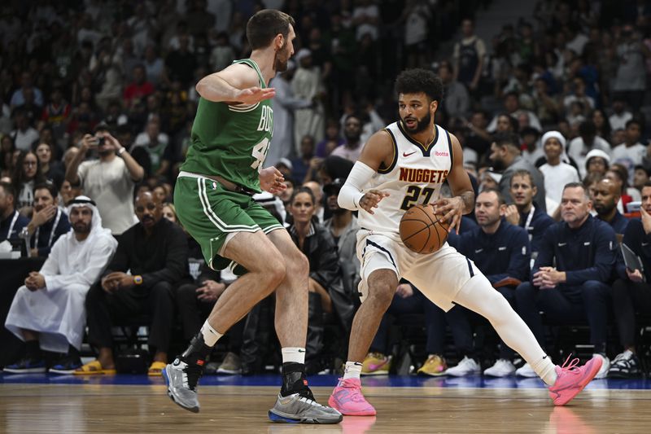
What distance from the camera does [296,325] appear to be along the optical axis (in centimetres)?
990

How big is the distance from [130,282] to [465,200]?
23.7 ft

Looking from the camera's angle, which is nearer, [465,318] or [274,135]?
[465,318]

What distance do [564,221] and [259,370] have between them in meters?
3.16

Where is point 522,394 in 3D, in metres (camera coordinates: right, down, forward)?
(1.36, 1.22, 12.66)

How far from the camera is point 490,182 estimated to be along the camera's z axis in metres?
18.5

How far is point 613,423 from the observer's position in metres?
9.30

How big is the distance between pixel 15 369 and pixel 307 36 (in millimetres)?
15584

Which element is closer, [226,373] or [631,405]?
[631,405]

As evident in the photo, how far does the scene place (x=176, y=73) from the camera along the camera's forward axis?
109ft

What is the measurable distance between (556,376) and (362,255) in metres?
1.40

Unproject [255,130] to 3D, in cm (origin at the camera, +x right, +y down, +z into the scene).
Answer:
(-39, -48, 1019)

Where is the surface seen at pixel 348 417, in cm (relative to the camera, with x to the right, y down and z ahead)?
(13, 111, 1017)

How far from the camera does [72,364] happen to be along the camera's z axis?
18.0 metres

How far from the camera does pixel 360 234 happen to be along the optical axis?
38.0 ft

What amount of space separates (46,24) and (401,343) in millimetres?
23178

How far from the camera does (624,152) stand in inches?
928

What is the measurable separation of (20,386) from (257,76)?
5.73m

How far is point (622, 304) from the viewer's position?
15.7m

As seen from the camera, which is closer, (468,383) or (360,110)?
(468,383)

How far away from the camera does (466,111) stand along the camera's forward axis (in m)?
29.3

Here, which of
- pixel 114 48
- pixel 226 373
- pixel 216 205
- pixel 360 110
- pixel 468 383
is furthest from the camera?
pixel 114 48

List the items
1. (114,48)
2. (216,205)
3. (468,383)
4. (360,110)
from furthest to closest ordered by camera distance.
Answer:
(114,48)
(360,110)
(468,383)
(216,205)
